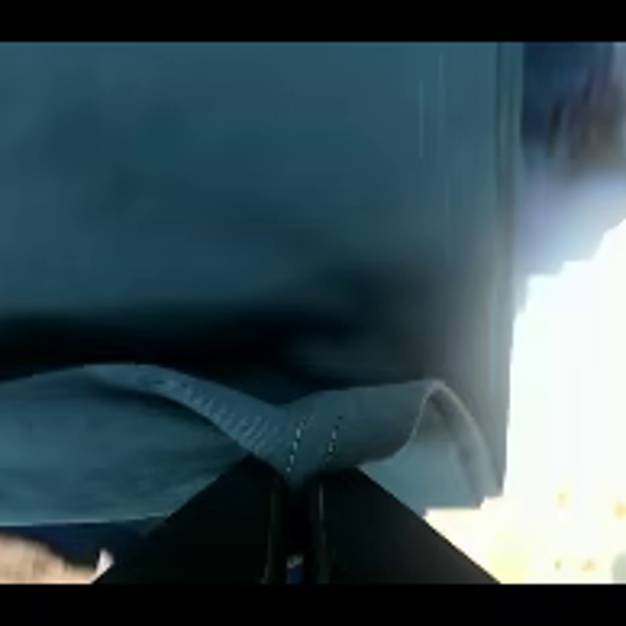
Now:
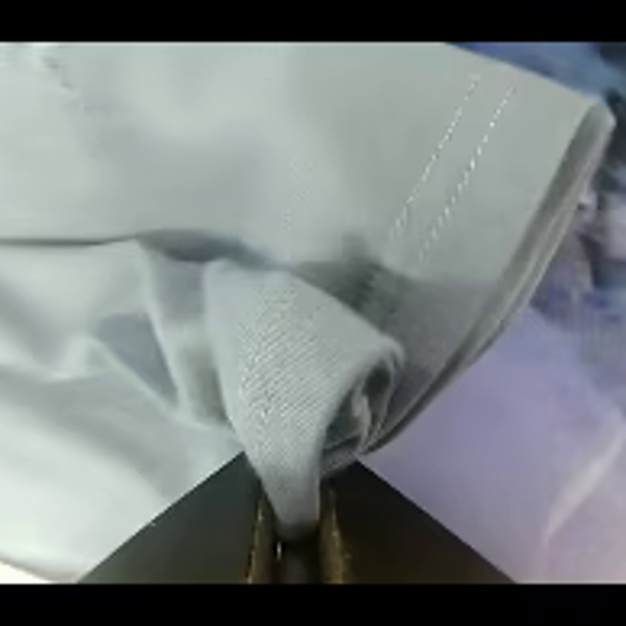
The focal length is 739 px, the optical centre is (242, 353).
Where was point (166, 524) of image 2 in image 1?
on the gripper
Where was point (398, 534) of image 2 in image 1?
on the gripper
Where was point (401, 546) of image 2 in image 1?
on the gripper
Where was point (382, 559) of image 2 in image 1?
on the gripper
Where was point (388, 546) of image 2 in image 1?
on the gripper
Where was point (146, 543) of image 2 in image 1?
on the gripper
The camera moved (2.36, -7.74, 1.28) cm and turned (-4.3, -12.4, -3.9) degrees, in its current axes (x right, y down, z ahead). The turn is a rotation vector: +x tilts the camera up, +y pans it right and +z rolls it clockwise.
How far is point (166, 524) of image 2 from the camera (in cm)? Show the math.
Match in image 1: it moves with the camera, so can't triangulate
Depth ≈ 11.8 cm
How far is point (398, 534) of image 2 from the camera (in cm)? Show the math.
Match in image 1: it moves with the camera, so can't triangulate
Depth ≈ 11.6 cm
